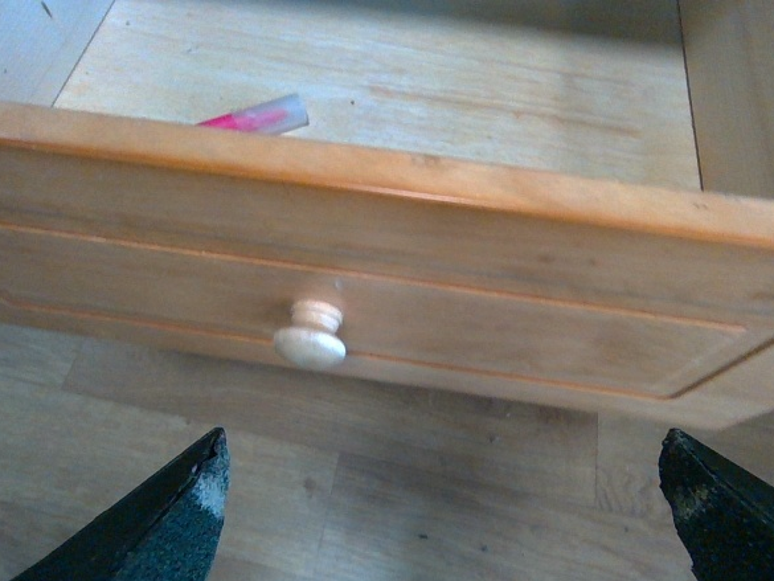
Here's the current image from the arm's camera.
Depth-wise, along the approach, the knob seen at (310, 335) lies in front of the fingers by 7 centimeters.
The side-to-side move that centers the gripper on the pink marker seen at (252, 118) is 8 centimeters to the left.
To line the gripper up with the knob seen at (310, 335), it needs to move 3 centimeters to the left.
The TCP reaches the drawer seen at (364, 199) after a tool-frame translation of 1 centimeter to the left, 3 centimeters up and 5 centimeters forward.
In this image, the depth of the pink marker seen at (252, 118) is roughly 26 centimeters.
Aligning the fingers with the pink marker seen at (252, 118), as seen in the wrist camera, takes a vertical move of 3 centimeters up.
